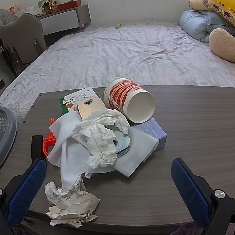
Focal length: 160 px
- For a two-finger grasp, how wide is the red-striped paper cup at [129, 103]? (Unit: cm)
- roughly 5.2 cm
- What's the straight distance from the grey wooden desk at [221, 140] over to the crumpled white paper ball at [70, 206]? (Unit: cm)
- I get 27.5 cm.
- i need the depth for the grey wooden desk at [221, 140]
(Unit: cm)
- 23.2 cm, roughly.
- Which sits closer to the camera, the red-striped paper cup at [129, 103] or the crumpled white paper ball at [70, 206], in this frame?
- That's the crumpled white paper ball.
